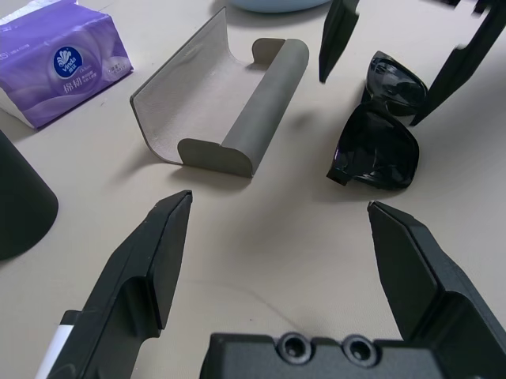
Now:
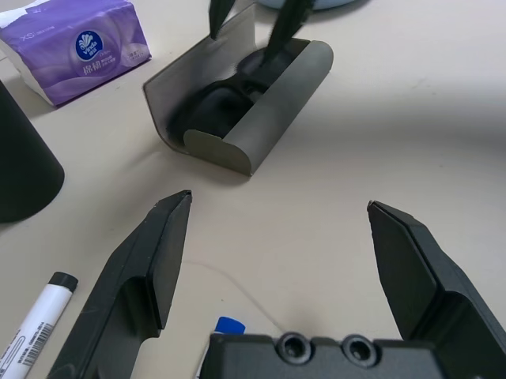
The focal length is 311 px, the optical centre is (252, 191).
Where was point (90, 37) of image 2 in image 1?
[68, 53]
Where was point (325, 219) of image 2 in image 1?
[332, 215]
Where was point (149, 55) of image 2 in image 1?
[130, 68]
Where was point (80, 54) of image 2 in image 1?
[59, 71]
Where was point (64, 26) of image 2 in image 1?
[39, 44]
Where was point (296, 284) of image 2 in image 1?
[313, 284]
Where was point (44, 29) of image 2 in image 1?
[19, 49]
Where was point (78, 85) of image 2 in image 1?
[59, 104]
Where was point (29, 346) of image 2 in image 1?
out of view
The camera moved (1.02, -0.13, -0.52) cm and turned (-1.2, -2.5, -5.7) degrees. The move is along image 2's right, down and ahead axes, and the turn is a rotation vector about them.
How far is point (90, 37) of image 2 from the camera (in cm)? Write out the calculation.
Match in image 1: (68, 53)
Lens distortion: small
Corrected for the turn = (68, 53) rotated by (1.2, 2.5, 5.7) degrees = (99, 32)
Disparity in x = 99 - 90 = 9 px, too small to triangulate
Depth ≈ 29.9 cm
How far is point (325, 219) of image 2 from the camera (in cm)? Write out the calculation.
Match in image 1: (332, 215)
Lens distortion: small
Corrected for the turn = (332, 215) rotated by (1.2, 2.5, 5.7) degrees = (344, 217)
Disparity in x = 344 - 325 = 19 px
Pixels from centre = 344 - 252 = 92 px
Depth = (focal length × move right - pixels from centre × move ahead) / disparity = (311 × 1.02 - 92 × (-0.52)) / 19 = (317.22 - (-47.84)) / 19 = 365.06 / 19 = 19.2 cm
